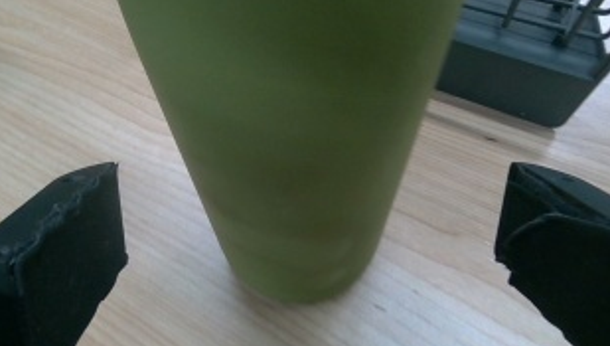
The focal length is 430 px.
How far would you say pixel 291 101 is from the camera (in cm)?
8.0

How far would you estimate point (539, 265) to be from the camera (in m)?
0.084

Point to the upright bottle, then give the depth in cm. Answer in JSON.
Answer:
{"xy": [291, 95], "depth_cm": 7.9}

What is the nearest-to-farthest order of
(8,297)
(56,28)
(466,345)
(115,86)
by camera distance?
(8,297) < (466,345) < (115,86) < (56,28)

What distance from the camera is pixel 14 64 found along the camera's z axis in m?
0.262

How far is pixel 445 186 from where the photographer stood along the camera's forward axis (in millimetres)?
214

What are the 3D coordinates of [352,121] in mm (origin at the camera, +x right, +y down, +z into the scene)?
(10, -11, 89)

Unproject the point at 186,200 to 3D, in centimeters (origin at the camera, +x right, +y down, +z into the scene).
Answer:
(-5.9, 1.4, 21.0)

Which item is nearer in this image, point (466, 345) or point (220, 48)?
point (220, 48)

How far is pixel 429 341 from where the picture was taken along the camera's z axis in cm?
17.7

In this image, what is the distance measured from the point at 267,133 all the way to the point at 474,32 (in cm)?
16.9

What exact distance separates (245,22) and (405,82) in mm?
37

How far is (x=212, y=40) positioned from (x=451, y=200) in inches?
6.57

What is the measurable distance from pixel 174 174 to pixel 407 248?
0.391 feet

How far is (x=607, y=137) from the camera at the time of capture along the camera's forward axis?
229 mm

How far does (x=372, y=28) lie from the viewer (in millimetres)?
71

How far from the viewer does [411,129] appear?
0.356ft

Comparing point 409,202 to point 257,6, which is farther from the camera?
point 409,202
